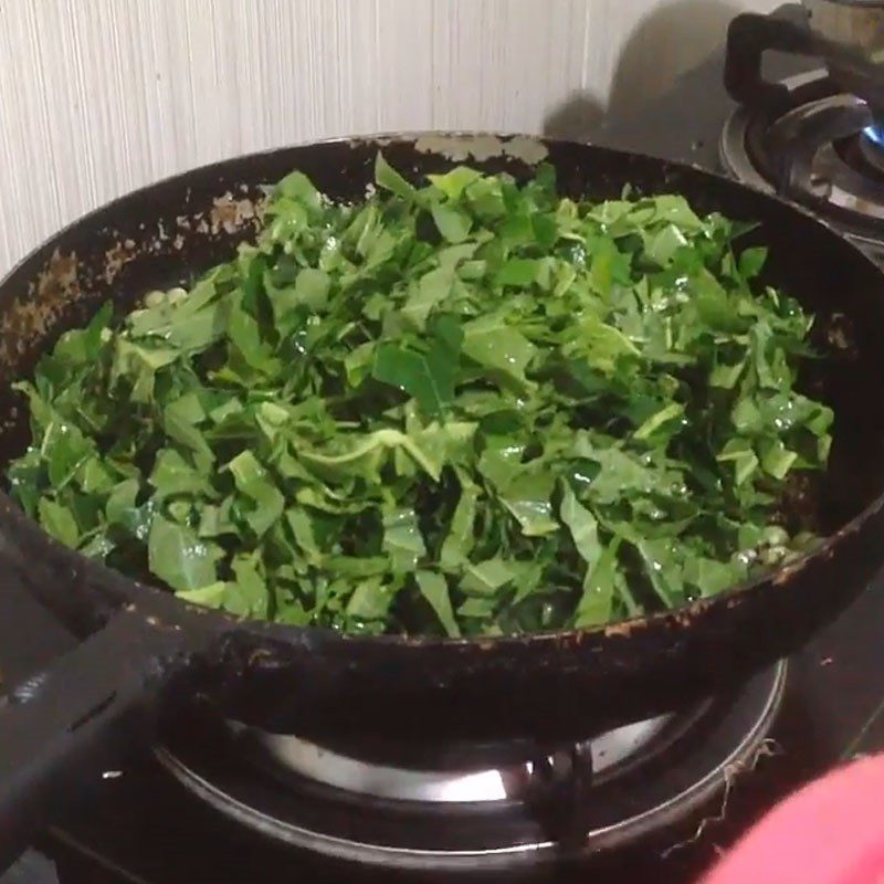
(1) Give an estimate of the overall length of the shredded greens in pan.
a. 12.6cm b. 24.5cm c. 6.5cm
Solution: b
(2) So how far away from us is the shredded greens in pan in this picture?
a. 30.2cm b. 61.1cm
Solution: b
